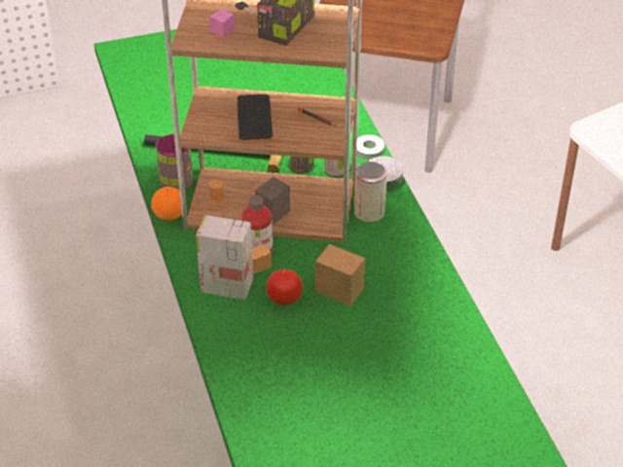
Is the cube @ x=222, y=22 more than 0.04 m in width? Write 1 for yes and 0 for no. 1
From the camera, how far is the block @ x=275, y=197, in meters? 2.68 m
